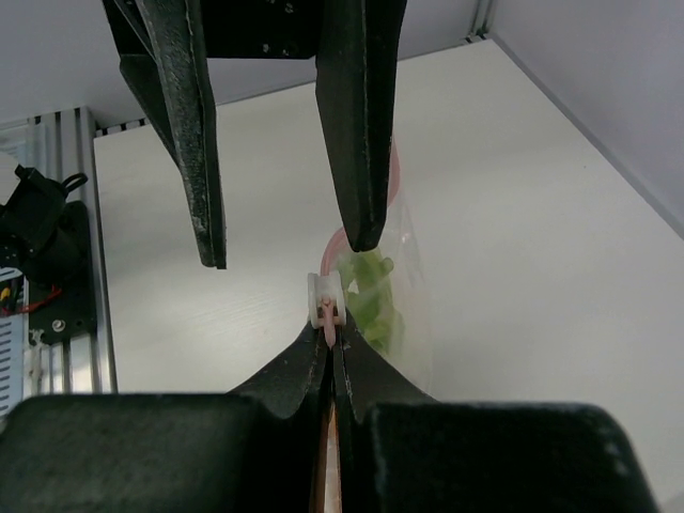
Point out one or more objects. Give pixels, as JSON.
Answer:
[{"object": "white slider", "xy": [326, 298]}]

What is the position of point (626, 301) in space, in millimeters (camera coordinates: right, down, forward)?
(337, 49, 490)

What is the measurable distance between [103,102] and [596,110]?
781 mm

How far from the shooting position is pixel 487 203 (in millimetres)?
566

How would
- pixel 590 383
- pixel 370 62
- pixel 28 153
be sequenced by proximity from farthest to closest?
pixel 28 153
pixel 590 383
pixel 370 62

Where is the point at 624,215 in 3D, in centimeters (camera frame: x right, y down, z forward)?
(37.9, -6.0, 55.5)

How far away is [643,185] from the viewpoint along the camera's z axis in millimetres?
589

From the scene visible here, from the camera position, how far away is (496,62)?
72.7cm

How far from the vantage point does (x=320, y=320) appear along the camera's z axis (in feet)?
0.415

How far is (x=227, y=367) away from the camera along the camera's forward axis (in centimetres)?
45.5

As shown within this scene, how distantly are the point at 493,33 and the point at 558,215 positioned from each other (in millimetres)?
437

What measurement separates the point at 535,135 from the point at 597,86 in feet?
0.365

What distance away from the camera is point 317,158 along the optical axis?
611 mm

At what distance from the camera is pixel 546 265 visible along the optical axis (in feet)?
1.693

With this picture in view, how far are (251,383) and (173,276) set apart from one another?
1.539 ft

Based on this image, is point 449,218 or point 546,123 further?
point 546,123

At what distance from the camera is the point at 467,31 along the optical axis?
817 mm

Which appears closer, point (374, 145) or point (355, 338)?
point (374, 145)
